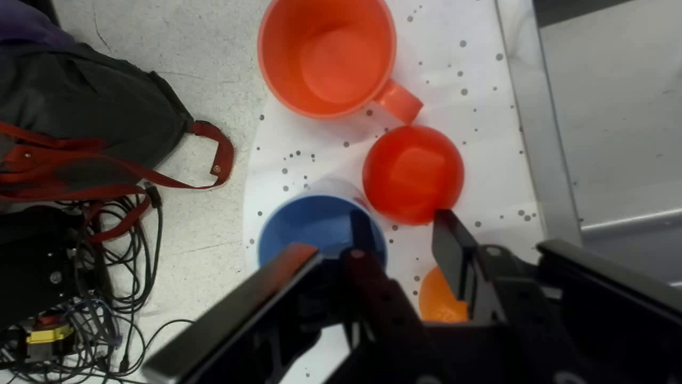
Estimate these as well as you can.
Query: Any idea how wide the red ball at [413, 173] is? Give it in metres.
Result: Approx. 0.045m
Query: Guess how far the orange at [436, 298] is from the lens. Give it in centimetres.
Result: Approx. 17.7cm
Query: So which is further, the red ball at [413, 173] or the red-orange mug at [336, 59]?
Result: The red-orange mug
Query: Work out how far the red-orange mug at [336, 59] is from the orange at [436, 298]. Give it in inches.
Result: Approx. 4.9in
